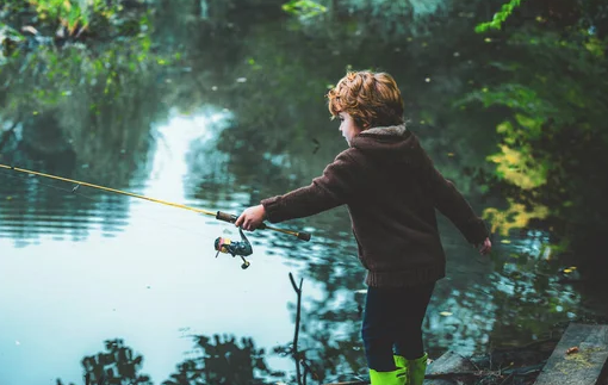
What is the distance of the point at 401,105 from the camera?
3.52 metres

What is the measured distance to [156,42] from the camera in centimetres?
1656

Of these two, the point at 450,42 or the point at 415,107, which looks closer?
the point at 415,107

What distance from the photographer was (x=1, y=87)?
12135 mm

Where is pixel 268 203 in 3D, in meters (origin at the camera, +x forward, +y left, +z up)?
(3.47, 0.13, -0.04)

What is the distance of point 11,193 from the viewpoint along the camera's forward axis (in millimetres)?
7429

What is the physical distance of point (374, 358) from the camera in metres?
3.57

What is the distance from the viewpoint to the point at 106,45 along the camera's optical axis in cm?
1612

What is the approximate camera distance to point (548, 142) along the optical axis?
29.4 ft

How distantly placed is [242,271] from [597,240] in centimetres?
252

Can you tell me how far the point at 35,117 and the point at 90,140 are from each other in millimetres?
1346

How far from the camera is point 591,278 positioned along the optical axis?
5.68m

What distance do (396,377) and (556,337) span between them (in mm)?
1476

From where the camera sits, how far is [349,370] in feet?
14.6

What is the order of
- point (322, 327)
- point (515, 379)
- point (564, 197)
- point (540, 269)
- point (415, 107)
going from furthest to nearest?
1. point (415, 107)
2. point (564, 197)
3. point (540, 269)
4. point (322, 327)
5. point (515, 379)

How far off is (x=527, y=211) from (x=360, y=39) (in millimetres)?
9528

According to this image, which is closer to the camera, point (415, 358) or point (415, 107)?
point (415, 358)

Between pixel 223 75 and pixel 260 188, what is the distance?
226 inches

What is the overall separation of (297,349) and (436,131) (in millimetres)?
5415

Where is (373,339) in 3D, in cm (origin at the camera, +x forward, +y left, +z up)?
(357, -27, -58)

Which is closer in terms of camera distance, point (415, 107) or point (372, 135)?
point (372, 135)

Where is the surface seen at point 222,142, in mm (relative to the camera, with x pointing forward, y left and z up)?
(9315, 836, 513)

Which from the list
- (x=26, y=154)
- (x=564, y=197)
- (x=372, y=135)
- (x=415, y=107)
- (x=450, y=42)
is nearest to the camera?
(x=372, y=135)
